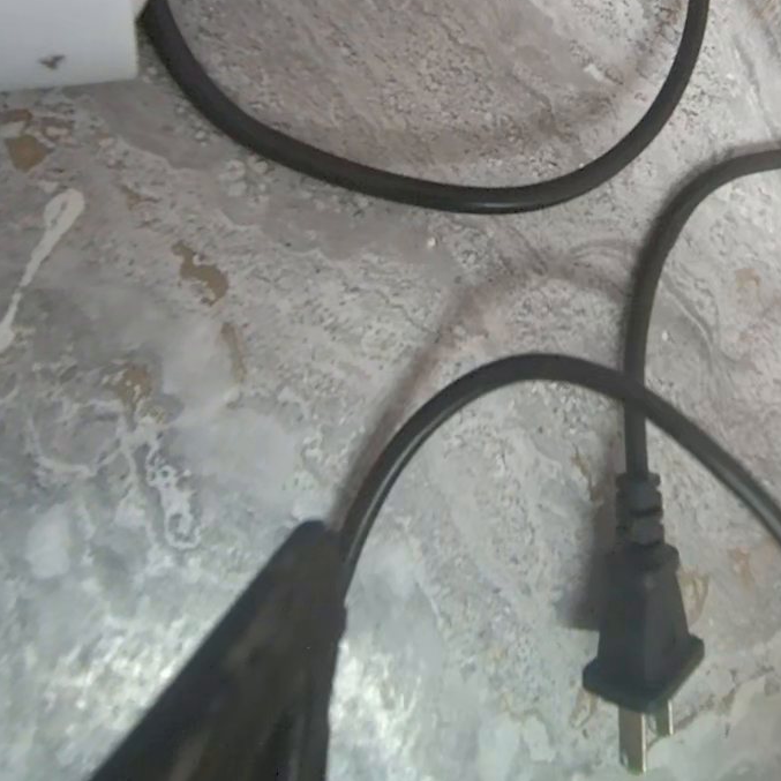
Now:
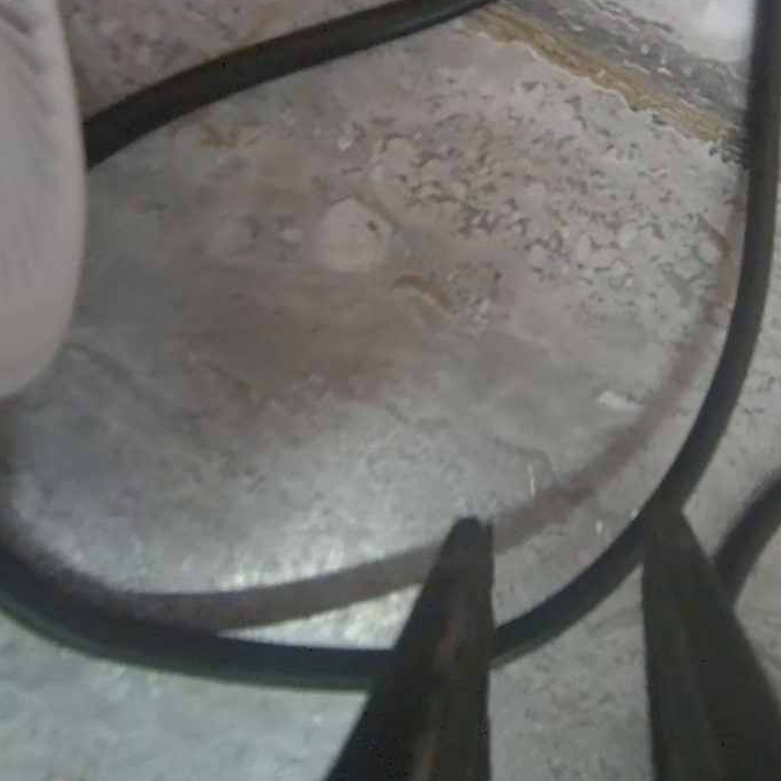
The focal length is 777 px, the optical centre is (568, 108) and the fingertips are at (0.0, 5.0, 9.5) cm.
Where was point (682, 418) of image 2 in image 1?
[640, 101]
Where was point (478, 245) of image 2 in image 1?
out of view
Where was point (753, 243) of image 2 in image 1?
out of view
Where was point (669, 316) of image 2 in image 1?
[635, 22]
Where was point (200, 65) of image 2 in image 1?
out of view
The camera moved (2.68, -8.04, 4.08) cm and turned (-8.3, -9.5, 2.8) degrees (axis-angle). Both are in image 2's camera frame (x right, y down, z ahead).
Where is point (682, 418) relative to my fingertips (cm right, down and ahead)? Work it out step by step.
In image 1: (640, 101)
Lens distortion: small
With the camera's turn undone = (640, 101) rotated by (8.3, 9.5, -2.8) degrees = (772, -22)
Parallax in y = -22 - 418 = -440 px
Pixels from centre = -22 - 108 = -130 px
Depth = (focal length · move down - pixels from centre · move ahead) / parallax = (777 · (-8.04) - (-130) · 4.08) / (-440) = (-6247.08 - (-530.4)) / (-440) = -5716.68 / (-440) = 13.0 cm
Right of the camera ≈ 1.9 cm
Down from the camera ≈ 4.8 cm
Offset = (right, down, depth) - fingertips = (1.9, 4.8, 13.0) - (0.0, 5.0, 9.5) = (1.9, -0.2, 3.5) cm
Between the fingers? no
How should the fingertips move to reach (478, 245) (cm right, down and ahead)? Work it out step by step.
In image 1: out of view, so can't triangulate
Depth ≈ 12.0 cm
Right of the camera = (x - centre x) · depth / focal length = (478 - 568) · 12.0 / 777 = -1.4 cm
Down from the camera = (y - centre y) · depth / focal length = (245 - 108) · 12.0 / 777 = 2.1 cm
Offset = (right, down, depth) - fingertips = (-1.4, 2.1, 12.0) - (0.0, 5.0, 9.5) = (-1.4, -2.9, 2.5) cm
Between the fingers? no
